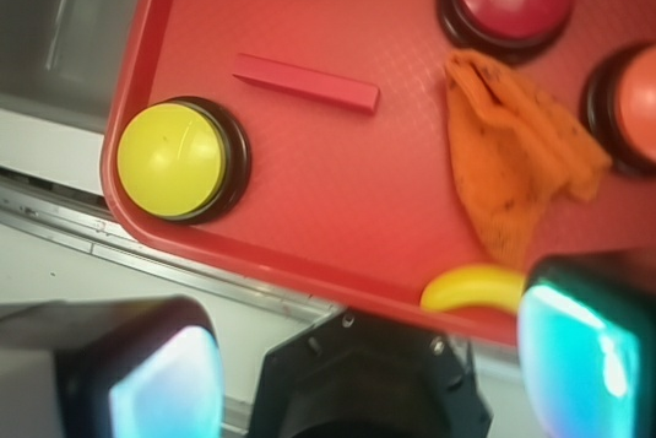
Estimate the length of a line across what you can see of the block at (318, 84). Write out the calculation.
Physical size ≈ 9.0 cm
Edges: (234, 63), (378, 100)
Size in pixels = √((378 - 234)² + (100 - 63)²) = 149 px
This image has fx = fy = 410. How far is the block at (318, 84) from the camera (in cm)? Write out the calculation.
Depth = focal length · physical size / size in pixels = 410 · 9.0 / 149 = 24.8 cm
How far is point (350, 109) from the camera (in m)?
0.261
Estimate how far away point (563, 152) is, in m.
0.211
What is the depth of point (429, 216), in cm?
26.6
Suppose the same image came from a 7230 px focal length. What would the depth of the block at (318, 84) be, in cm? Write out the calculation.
Depth = focal length · physical size / size in pixels = 7230 · 9.0 / 149 = 436.7 cm
